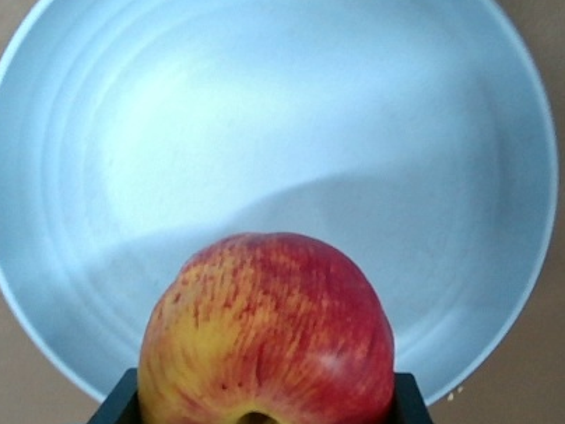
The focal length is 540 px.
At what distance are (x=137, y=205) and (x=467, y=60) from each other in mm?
130

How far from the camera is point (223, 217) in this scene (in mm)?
210

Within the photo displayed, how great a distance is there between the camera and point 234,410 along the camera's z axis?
0.413 ft

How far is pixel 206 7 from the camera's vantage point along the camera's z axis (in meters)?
0.18

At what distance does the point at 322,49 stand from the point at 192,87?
0.156 feet

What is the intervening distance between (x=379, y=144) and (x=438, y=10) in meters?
0.05

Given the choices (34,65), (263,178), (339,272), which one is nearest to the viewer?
(339,272)

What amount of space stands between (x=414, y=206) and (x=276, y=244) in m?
0.08

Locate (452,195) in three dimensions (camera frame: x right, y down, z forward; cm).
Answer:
(6.3, -0.6, 19.8)

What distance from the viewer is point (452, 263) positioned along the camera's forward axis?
0.21m

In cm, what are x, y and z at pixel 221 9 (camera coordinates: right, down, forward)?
(-2.0, -6.7, 18.0)

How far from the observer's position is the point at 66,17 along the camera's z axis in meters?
0.17

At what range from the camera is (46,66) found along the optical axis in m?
0.18

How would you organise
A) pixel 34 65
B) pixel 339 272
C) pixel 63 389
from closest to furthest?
pixel 339 272
pixel 34 65
pixel 63 389

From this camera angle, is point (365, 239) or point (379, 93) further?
point (365, 239)

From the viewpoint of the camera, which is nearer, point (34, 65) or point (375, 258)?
point (34, 65)

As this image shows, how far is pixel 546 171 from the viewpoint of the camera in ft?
0.60

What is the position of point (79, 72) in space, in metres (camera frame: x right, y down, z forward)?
(-0.069, -0.047, 0.185)

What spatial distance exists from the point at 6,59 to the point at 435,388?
7.55 inches

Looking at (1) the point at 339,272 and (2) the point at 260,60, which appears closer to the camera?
(1) the point at 339,272

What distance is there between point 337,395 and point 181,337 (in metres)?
0.04

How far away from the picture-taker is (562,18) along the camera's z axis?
19.1 centimetres

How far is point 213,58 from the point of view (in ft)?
0.62
